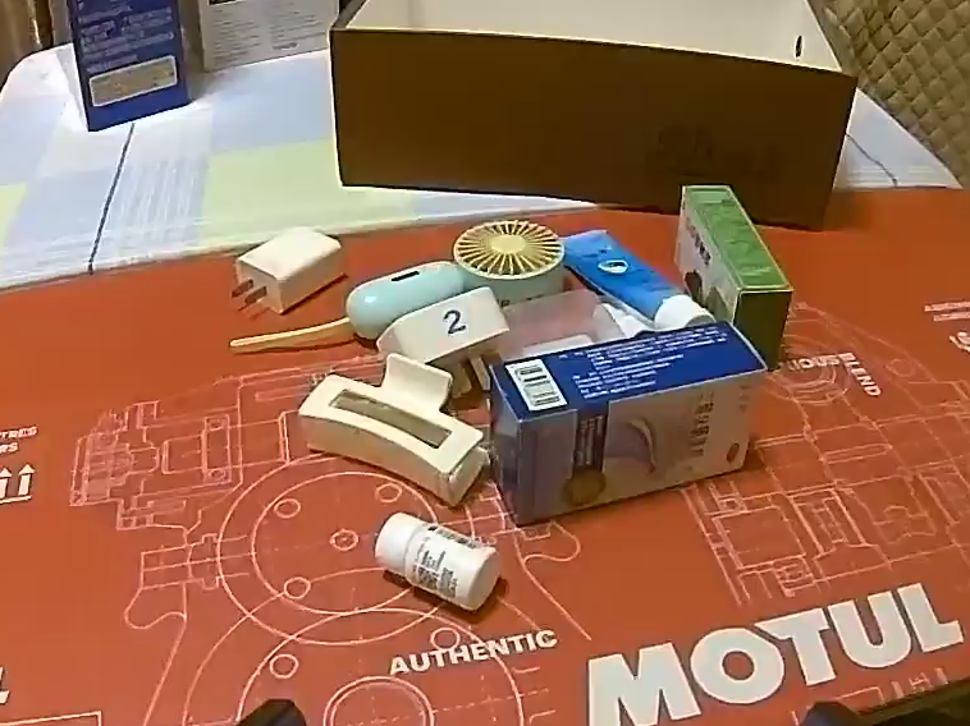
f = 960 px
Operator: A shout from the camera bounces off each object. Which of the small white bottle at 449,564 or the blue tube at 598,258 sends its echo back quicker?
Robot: the small white bottle
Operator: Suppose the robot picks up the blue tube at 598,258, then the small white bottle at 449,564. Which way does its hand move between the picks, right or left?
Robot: left
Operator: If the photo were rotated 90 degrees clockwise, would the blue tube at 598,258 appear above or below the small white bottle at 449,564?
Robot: below
